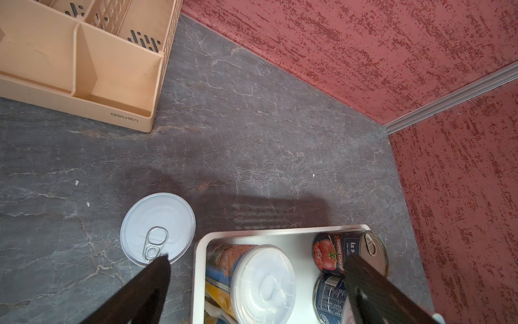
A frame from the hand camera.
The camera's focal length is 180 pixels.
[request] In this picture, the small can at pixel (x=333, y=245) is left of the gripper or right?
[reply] right
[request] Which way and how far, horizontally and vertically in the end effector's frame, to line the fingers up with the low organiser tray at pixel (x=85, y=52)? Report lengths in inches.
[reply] left by 8.1 in, then up by 3.9 in
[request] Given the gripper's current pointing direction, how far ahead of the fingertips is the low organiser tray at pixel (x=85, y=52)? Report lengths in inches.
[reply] 7.4 in
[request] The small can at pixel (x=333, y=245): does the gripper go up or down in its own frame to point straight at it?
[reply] down
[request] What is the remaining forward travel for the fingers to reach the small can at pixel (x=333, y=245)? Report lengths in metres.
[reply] 0.171 m
